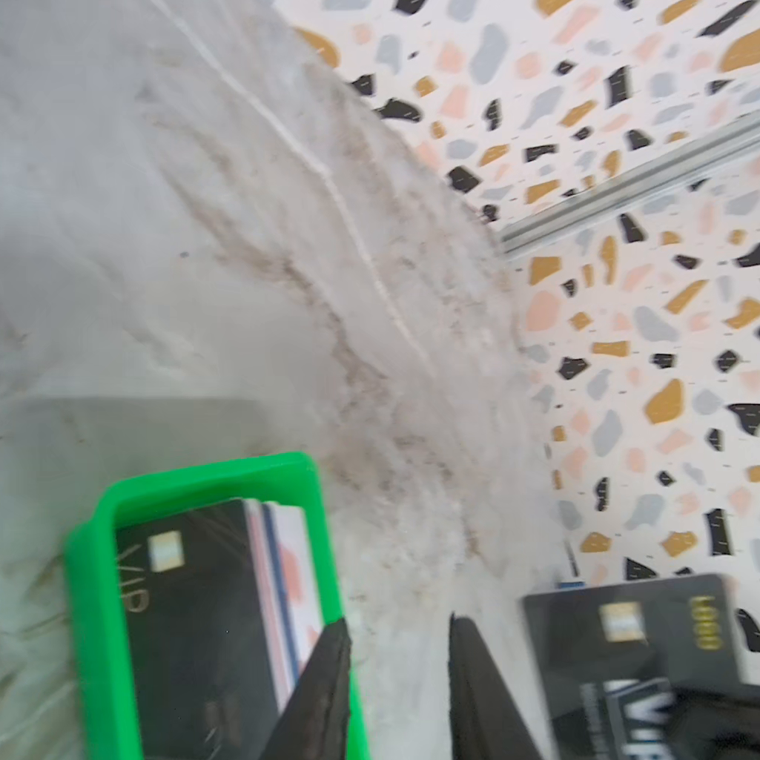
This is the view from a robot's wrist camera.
Is the green tray @ (281, 477) within 2.9cm of the gripper's line of approach?
no
Is the black card @ (207, 703) within 5cm of the gripper's line of approach?
no
Tell me the along-axis distance from the gripper's tips to the green tray @ (281, 477). (in cm) A rough figure will do.
Projected onto the approach axis, the distance from the fingertips to the green tray @ (281, 477) comes to 10cm.
Project the fingertip-to-black card @ (207, 703) vector onto the approach axis: how long is it, in cm? A rough figure will do.
To be level with the black card @ (207, 703), the gripper must still advance 4cm.
